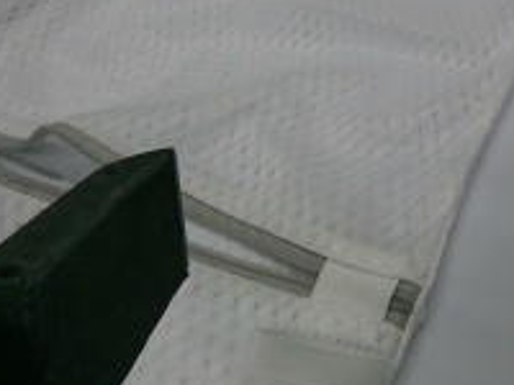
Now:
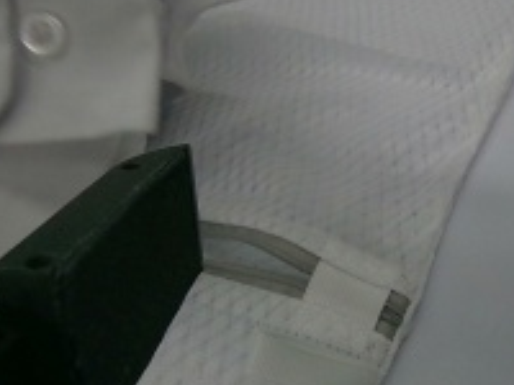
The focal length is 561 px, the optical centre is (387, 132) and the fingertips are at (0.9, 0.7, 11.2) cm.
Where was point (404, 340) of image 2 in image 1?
[418, 328]
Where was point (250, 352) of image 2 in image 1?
[256, 351]
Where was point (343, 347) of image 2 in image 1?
[352, 341]
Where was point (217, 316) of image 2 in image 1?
[219, 312]
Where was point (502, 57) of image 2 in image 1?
out of view
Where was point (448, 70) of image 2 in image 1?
[461, 45]
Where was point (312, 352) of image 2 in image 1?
[321, 348]
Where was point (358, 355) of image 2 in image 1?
[368, 347]
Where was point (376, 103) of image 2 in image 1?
[385, 80]
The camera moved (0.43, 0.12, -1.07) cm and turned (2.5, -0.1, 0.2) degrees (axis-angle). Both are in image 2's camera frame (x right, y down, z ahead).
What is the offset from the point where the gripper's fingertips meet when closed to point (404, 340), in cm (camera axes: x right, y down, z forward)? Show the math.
In image 1: (418, 328)
Lens distortion: small
Corrected for the turn = (418, 328) rotated by (-2.5, 0.1, -0.2) degrees = (420, 356)
Shift in x = 420 - 404 = 16 px
Pixels from centre = 420 - 387 = 33 px
Depth = (focal length * move right - pixels from centre * move ahead) / shift = (561 * 0.43 - 33 * (-1.07)) / 16 = (241.23 - (-35.31)) / 16 = 276.54 / 16 = 17.3 cm
Right of the camera = (x - centre x) * depth / focal length = (404 - 387) * 17.3 / 561 = 0.5 cm
Down from the camera = (y - centre y) * depth / focal length = (340 - 132) * 17.3 / 561 = 6.4 cm
From the fingertips = (right, down, depth) - fingertips = (0.5, 6.4, 17.3) - (0.9, 0.7, 11.2) = (-0.4, 5.7, 6.1) cm
Between the fingers? no
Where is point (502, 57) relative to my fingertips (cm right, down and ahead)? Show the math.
In image 1: out of view, so can't triangulate
Depth by eye ≈ 26.2 cm
Right of the camera = (x - centre x) * depth / focal length = (502 - 387) * 26.2 / 561 = 5.4 cm
Down from the camera = (y - centre y) * depth / focal length = (57 - 132) * 26.2 / 561 = -3.5 cm
From the fingertips = (right, down, depth) - fingertips = (5.4, -3.5, 26.2) - (0.9, 0.7, 11.2) = (4.5, -4.2, 15.0) cm
Between the fingers? no
